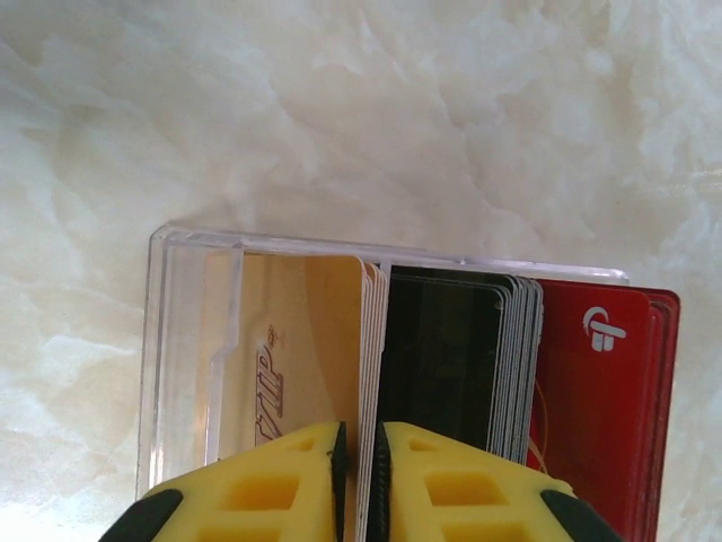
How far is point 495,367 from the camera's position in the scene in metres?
0.10

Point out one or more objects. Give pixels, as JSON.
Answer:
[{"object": "clear plastic stand", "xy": [182, 340]}]

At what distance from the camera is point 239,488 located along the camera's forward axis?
0.226 ft

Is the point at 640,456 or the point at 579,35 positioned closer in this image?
the point at 640,456

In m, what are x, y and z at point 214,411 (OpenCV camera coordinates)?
(-0.046, 0.043, 0.139)

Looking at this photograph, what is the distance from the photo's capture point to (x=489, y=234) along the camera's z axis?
0.18 m

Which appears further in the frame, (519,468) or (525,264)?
(525,264)

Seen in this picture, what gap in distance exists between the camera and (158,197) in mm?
129

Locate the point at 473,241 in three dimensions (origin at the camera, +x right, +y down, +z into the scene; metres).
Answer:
(0.044, -0.014, 0.174)

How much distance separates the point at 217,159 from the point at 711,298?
0.860 feet

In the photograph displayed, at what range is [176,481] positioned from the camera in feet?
0.22

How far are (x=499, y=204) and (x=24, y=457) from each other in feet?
0.58

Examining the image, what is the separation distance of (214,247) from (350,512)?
8.5 centimetres

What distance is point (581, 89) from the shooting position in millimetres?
191

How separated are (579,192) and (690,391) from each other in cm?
13.7

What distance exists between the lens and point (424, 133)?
16.2cm

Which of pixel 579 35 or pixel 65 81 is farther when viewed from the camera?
pixel 579 35

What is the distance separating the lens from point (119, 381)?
0.13 m
